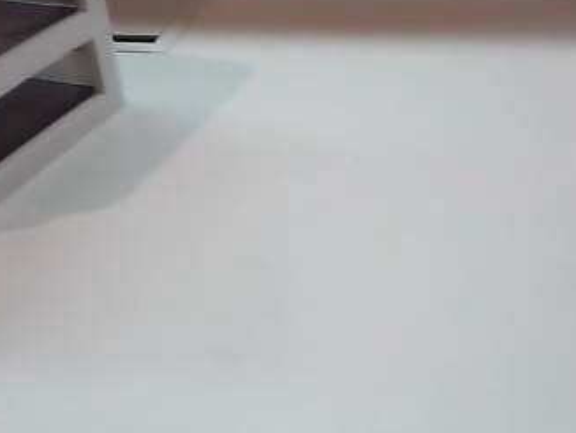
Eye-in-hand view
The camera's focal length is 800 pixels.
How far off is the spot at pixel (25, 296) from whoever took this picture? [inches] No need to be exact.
around 14 inches

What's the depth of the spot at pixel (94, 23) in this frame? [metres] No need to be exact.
around 0.45 metres

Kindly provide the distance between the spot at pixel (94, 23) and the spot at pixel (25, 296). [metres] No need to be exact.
around 0.18 metres

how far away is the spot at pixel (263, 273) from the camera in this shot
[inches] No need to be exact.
around 14 inches

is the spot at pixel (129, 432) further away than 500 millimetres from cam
no

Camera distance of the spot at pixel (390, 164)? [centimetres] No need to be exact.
around 42 centimetres

